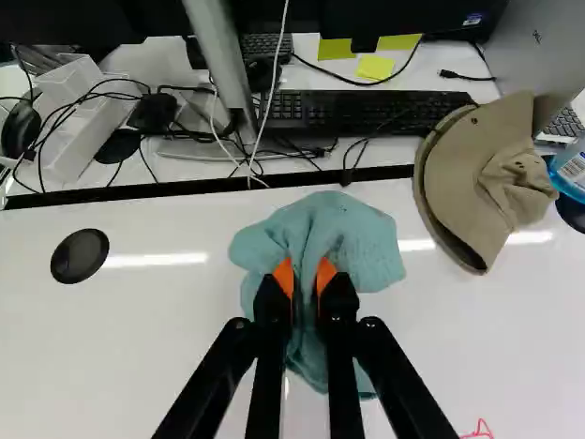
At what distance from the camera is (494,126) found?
1.253ft

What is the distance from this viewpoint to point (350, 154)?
0.418 meters

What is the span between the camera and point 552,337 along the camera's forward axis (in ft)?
0.880

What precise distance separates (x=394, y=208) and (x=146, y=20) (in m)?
0.470

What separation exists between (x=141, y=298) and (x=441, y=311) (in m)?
0.421

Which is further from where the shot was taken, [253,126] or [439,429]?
[253,126]

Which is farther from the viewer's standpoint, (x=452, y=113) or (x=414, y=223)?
(x=452, y=113)

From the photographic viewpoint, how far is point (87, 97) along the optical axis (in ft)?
1.414

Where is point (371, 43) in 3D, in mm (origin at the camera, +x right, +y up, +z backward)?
(127, 281, -359)

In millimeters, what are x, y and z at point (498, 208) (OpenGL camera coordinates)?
(312, 16, -321)

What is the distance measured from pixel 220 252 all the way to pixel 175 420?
0.277m

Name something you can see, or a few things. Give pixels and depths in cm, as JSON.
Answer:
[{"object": "tan hat", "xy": [481, 182], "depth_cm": 35.0}, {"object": "bunched towel", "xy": [354, 241], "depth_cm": 15.6}]

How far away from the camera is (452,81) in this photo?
501mm

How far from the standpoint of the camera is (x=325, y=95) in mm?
454

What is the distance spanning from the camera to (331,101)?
442mm

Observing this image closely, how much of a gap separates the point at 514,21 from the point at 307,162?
1.747 ft

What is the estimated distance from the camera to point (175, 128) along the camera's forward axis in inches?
17.78

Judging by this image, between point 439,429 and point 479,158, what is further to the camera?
point 479,158
